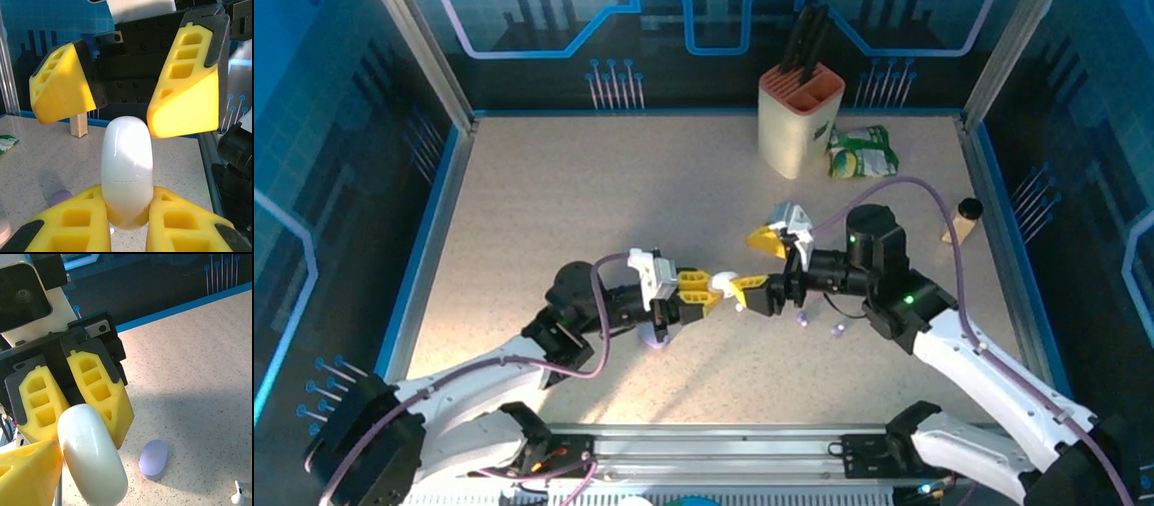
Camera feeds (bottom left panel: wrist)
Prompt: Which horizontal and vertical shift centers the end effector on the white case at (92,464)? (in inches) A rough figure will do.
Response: left 1 / down 0

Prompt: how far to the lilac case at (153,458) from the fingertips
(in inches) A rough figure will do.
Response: 11

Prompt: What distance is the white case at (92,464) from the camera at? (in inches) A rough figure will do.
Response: 4

